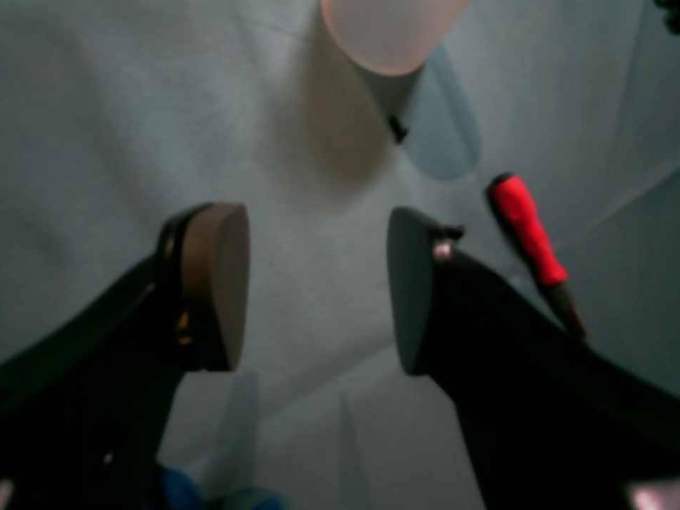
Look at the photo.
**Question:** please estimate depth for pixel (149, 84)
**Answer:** 19.2 centimetres

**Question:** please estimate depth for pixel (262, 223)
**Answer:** 20.8 centimetres

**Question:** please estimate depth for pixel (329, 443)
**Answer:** 20.6 centimetres

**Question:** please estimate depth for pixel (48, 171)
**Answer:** 16.8 centimetres

